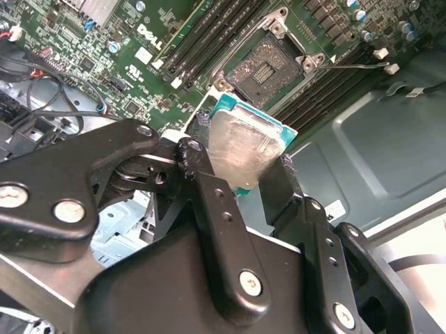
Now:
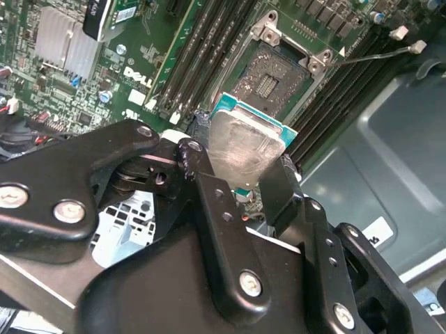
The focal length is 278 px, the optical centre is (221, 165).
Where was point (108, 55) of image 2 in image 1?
[126, 8]
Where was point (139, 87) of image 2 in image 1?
[148, 46]
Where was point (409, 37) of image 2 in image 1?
[387, 59]
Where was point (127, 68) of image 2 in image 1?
[141, 25]
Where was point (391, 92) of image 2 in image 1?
[364, 103]
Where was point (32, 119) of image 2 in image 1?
[32, 52]
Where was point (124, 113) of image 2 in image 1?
[127, 67]
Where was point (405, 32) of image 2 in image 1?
[386, 54]
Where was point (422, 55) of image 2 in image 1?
[394, 77]
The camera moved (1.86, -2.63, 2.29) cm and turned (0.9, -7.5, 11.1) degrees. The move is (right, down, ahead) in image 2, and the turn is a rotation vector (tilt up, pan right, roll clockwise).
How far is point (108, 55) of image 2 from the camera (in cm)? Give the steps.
Same point in image 1: (126, 8)
Lens distortion: small
With the camera's turn undone = (126, 8) rotated by (-0.9, 7.5, -11.1) degrees = (139, 37)
Shift in x = 139 - 108 = 31 px
Pixels from centre = 139 - 221 = -82 px
Depth = (focal length * move right - pixels from centre * move ahead) / shift = (278 * 1.86 - (-82) * 2.29) / 31 = (517.08 - (-187.78)) / 31 = 704.86 / 31 = 22.7 cm
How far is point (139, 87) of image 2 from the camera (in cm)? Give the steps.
Same point in image 1: (148, 46)
Lens distortion: small
With the camera's turn undone = (148, 46) rotated by (-0.9, 7.5, -11.1) degrees = (166, 67)
Shift in x = 166 - 139 = 27 px
Pixels from centre = 166 - 221 = -55 px
Depth = (focal length * move right - pixels from centre * move ahead) / shift = (278 * 1.86 - (-55) * 2.29) / 27 = (517.08 - (-125.95)) / 27 = 643.03 / 27 = 23.8 cm
